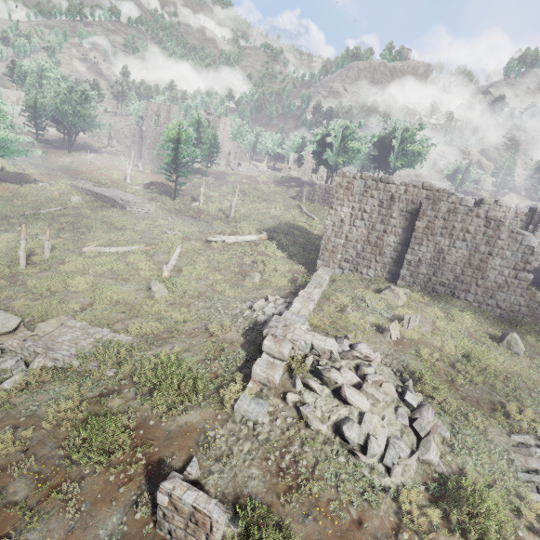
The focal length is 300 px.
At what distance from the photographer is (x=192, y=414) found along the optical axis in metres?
8.28

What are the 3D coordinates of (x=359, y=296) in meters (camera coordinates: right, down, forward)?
(4.51, 1.33, 14.88)

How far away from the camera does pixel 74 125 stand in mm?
58710

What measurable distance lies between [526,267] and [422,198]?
6.63 metres

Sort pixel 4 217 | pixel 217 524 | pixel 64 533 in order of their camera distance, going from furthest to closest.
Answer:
pixel 4 217 → pixel 64 533 → pixel 217 524

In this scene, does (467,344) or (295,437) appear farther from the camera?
(467,344)

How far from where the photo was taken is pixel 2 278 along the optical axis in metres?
15.2

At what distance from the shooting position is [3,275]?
50.8ft

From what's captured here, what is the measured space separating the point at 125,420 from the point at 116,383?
1.56 m

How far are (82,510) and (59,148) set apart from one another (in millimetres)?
77328

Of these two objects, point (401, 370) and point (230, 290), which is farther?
point (230, 290)

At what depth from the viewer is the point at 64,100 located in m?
56.2

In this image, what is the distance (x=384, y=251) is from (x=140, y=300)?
1394 centimetres

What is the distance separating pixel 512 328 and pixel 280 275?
43.6ft

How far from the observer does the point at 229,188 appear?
1786 inches

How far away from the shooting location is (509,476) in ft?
27.1

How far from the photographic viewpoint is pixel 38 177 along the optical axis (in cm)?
4154

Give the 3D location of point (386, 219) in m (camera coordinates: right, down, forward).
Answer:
(6.96, -3.03, 17.48)

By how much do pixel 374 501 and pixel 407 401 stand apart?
300cm

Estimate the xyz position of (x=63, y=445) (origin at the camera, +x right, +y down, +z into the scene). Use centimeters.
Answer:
(-473, 402, 712)

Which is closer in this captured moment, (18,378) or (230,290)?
(18,378)

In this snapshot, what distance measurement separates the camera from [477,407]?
403 inches

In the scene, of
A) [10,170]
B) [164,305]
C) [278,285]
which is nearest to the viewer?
[164,305]
